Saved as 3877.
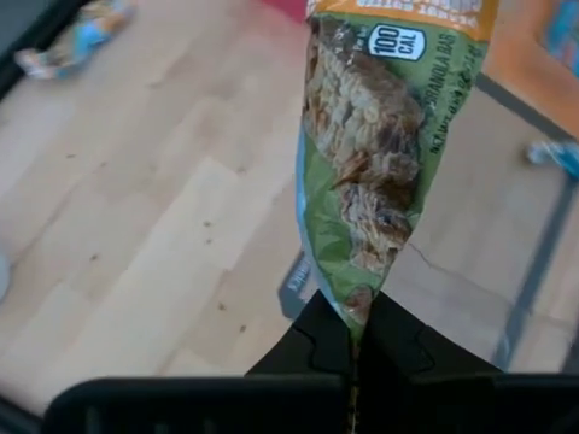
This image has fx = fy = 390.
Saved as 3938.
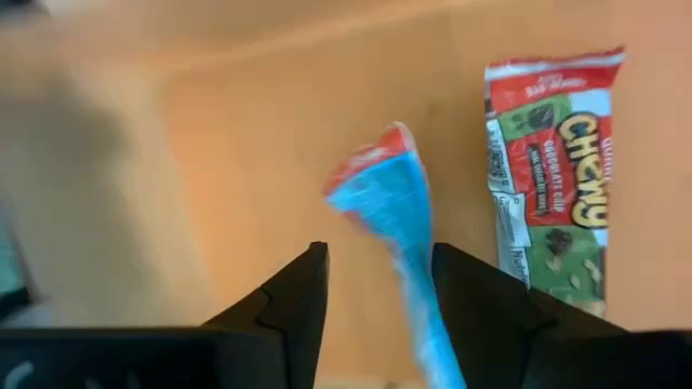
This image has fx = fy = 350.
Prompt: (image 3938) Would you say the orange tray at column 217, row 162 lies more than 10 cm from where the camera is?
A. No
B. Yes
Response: B.

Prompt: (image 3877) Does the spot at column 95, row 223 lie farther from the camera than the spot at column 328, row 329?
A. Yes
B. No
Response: A.

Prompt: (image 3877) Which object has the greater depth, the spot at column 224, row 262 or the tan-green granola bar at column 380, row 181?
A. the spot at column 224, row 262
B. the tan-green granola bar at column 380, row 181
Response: A.

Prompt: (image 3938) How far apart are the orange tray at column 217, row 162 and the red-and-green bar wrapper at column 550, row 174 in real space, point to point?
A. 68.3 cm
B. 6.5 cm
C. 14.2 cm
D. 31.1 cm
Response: C.

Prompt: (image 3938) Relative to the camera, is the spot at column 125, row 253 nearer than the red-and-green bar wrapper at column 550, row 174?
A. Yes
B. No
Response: B.

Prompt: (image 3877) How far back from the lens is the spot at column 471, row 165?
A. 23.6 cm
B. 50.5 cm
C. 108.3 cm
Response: B.

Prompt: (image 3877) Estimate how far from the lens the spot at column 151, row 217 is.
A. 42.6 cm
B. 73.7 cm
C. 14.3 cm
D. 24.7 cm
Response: A.

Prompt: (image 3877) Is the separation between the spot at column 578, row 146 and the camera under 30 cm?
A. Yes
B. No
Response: B.

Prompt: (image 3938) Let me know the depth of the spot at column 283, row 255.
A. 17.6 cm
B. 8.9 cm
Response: A.

